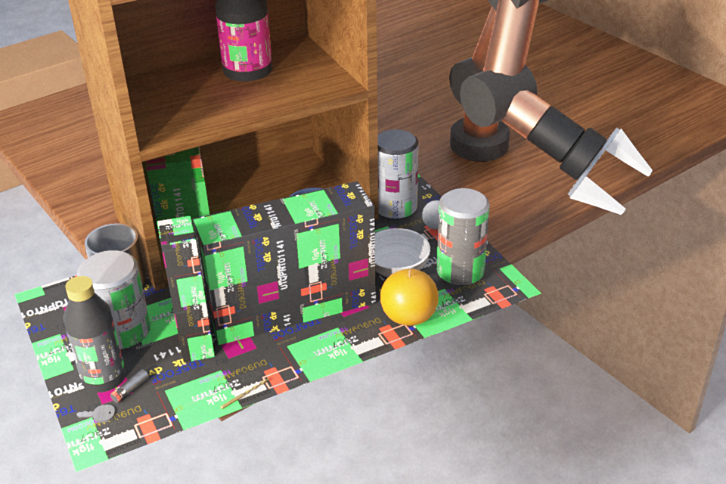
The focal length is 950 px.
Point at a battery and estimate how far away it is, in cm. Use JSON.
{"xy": [129, 386], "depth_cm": 114.5}
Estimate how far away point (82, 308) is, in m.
1.08
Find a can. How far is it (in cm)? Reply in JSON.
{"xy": [119, 293], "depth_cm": 115.7}
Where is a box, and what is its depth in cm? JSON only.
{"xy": [286, 261], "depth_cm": 117.6}
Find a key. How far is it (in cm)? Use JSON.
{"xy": [100, 414], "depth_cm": 112.3}
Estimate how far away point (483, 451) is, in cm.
214.3
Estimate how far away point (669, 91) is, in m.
1.71
